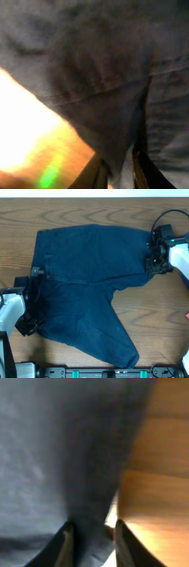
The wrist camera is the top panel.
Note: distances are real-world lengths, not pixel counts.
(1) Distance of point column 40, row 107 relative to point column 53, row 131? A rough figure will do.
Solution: 17 millimetres
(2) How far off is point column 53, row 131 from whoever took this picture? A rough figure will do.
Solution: 106 millimetres
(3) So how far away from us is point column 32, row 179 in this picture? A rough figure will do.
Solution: 146 millimetres
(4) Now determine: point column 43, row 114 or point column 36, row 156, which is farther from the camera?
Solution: Point column 36, row 156
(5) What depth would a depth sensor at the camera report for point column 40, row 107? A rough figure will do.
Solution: 97 millimetres
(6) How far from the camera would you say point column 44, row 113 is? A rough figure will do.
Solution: 99 millimetres
